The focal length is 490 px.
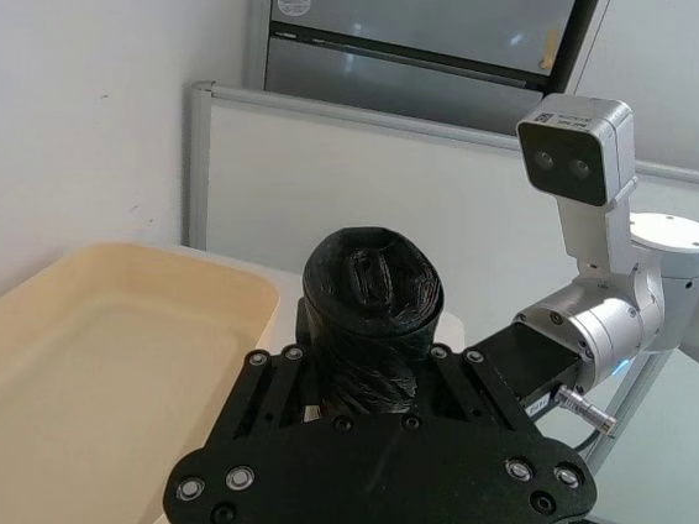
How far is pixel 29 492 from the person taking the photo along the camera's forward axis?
0.41m

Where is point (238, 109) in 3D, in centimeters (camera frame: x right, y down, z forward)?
(-18.0, -24.9, 79.9)

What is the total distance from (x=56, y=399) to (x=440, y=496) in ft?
1.67

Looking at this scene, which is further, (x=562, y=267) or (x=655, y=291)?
(x=562, y=267)

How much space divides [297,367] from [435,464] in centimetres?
5.9

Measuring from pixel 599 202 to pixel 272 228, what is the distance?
692mm

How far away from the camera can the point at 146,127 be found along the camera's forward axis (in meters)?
0.68

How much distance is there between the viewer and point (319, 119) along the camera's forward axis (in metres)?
0.79

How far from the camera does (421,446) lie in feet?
0.37

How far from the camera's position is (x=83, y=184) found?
1.878ft

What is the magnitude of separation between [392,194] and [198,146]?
13.26 inches

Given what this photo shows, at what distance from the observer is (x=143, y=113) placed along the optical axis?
26.29 inches

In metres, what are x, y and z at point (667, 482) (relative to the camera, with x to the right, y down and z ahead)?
(0.731, 0.507, 1.085)

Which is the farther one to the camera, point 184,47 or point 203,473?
point 184,47

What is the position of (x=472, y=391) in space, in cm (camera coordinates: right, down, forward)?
(3.6, 3.8, 14.3)

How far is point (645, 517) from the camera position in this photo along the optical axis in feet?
3.69

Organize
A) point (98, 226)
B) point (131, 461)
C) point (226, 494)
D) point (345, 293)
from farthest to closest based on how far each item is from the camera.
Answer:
point (98, 226) → point (131, 461) → point (345, 293) → point (226, 494)

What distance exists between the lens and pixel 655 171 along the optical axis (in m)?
0.77

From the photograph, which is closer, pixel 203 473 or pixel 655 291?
pixel 203 473

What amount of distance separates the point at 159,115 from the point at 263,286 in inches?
12.19

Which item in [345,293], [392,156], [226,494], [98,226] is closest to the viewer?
[226,494]

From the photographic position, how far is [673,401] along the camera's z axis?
1.01 meters

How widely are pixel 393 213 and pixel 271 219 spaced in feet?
0.71
